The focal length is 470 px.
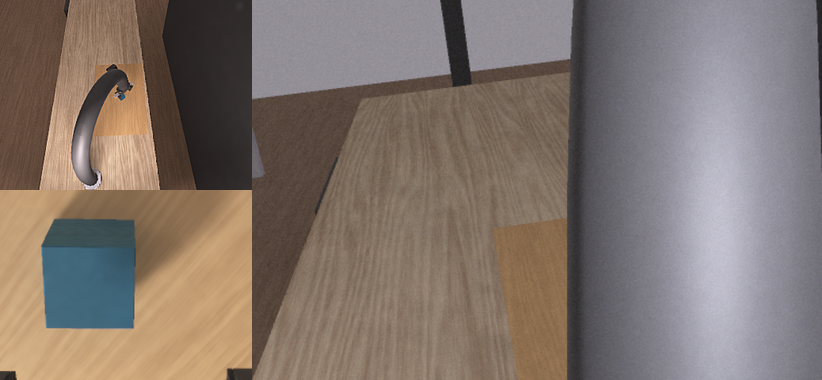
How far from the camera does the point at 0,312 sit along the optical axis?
0.199m

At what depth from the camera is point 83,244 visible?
155mm

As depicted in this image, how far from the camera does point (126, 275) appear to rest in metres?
0.158

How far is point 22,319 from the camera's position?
20.0cm

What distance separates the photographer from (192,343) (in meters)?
0.205

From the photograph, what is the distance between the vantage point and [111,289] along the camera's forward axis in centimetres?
16.0

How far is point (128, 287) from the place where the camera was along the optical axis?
160mm
